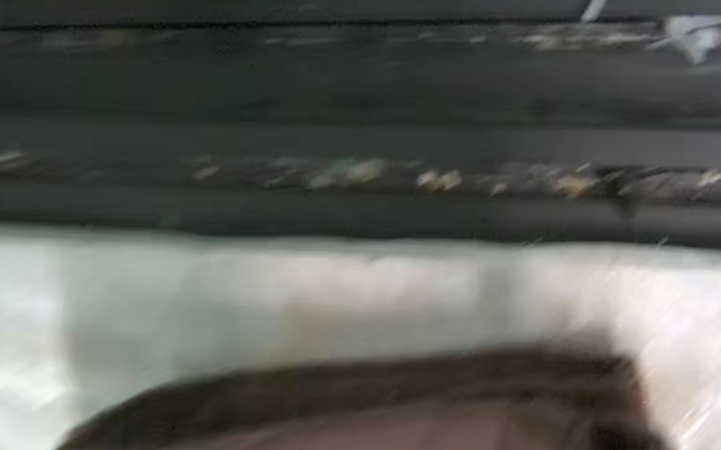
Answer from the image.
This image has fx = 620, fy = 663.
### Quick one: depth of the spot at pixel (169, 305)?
20 centimeters

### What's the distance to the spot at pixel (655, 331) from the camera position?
15 centimeters

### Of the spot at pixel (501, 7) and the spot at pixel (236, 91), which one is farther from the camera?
the spot at pixel (236, 91)

